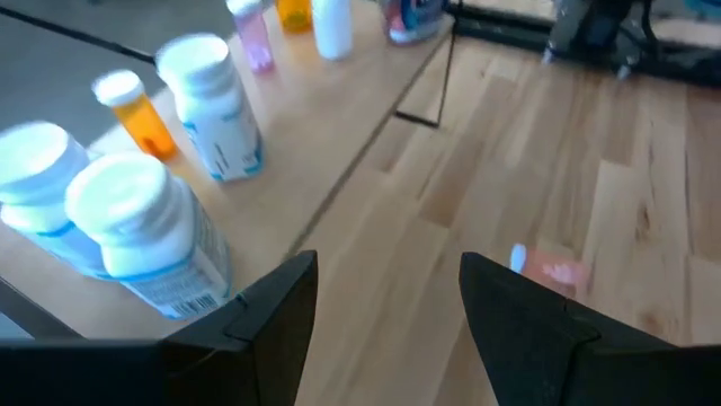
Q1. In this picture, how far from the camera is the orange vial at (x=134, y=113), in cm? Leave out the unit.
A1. 23.7

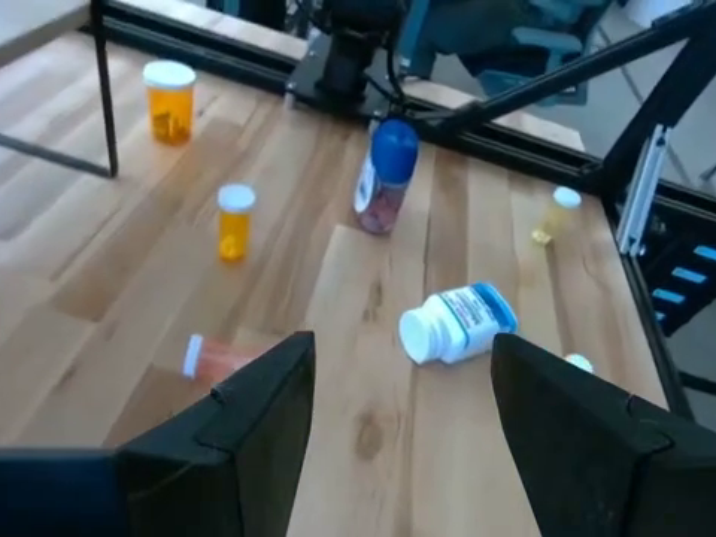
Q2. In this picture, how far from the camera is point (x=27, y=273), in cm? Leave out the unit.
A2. 34.7

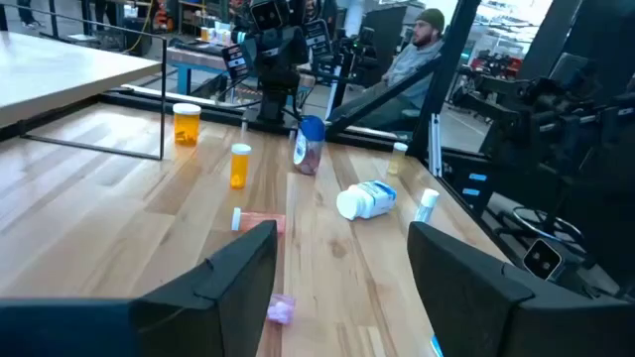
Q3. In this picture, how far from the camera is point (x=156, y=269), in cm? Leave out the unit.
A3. 30.6

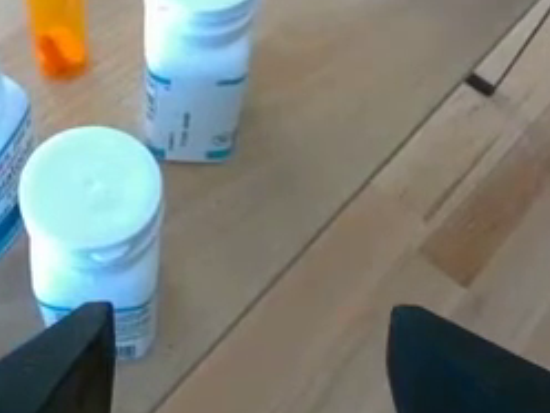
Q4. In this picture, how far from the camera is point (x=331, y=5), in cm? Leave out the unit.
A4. 35.4

